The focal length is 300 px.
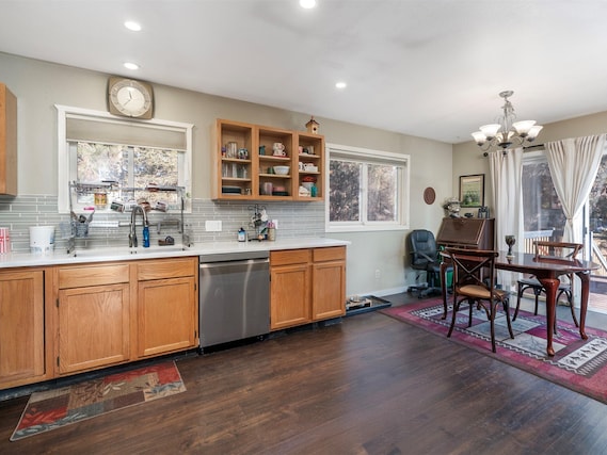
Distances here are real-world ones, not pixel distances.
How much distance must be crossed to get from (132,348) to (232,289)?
0.90m

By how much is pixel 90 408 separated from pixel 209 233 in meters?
1.79

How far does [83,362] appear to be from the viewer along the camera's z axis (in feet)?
7.83

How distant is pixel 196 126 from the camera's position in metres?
3.32

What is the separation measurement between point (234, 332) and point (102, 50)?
2.66 m

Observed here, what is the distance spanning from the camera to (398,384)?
2289mm

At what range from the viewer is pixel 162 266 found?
8.67ft

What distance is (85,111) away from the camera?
112 inches

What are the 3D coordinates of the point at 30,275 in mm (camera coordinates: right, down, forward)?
(-1933, 342, 2232)

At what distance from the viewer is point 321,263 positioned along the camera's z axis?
3.42m

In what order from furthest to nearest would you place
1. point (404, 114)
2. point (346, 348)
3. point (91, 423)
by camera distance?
point (404, 114), point (346, 348), point (91, 423)

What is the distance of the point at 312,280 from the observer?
338cm

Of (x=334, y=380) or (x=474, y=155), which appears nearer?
(x=334, y=380)

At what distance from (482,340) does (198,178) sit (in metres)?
3.42

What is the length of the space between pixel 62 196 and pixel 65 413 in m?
1.77

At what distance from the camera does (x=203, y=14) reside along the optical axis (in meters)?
2.06

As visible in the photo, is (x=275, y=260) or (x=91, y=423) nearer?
(x=91, y=423)

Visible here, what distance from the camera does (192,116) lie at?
10.8 ft

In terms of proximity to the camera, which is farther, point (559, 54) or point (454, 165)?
point (454, 165)

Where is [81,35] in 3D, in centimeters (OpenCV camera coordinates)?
(-165, -143, 233)

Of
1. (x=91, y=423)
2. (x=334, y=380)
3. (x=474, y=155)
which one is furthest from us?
(x=474, y=155)

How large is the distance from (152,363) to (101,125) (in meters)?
2.23

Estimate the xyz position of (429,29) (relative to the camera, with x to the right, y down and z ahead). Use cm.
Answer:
(91, -142, 214)
